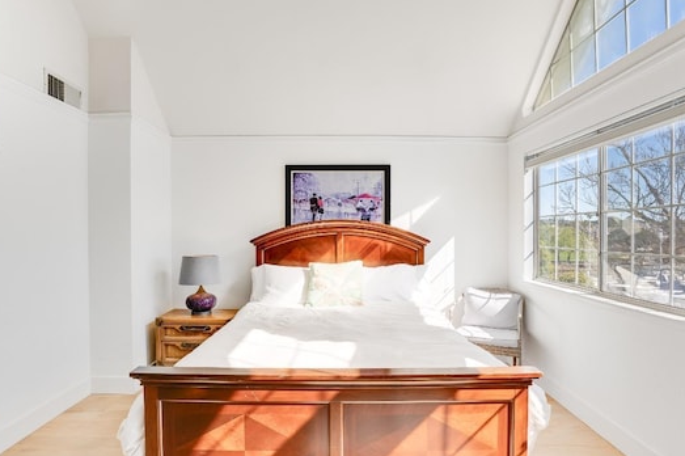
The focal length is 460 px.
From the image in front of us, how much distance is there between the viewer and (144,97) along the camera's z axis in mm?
3968

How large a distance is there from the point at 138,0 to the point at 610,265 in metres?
3.88

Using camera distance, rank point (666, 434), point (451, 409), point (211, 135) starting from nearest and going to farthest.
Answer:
1. point (451, 409)
2. point (666, 434)
3. point (211, 135)

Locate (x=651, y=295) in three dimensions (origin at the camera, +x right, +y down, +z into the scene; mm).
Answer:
(1785, 391, 2681)

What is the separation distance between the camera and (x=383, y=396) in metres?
1.99

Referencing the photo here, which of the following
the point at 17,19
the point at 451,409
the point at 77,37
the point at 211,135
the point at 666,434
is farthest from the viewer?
the point at 211,135

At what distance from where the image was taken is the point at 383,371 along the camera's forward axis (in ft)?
6.60

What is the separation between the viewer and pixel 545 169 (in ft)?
13.2

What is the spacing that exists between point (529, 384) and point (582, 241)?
5.99 feet

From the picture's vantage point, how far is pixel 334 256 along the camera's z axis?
4.35 meters

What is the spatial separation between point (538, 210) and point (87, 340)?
13.0 feet

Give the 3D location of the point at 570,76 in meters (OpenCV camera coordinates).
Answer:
(1.76, -1.16, 3.61)

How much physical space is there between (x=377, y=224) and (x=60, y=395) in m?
2.89

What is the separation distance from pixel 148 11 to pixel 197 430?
310 centimetres

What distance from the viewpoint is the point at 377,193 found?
4.53 meters

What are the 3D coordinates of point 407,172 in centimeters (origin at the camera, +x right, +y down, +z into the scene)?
(64, -54, 456)

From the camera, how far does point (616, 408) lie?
9.32 ft

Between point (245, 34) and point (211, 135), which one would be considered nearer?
point (245, 34)

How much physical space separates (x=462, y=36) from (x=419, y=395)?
9.54 feet

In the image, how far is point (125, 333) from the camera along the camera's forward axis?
3709mm

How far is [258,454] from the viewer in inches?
78.0

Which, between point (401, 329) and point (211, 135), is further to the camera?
point (211, 135)

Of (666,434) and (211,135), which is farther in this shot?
(211,135)
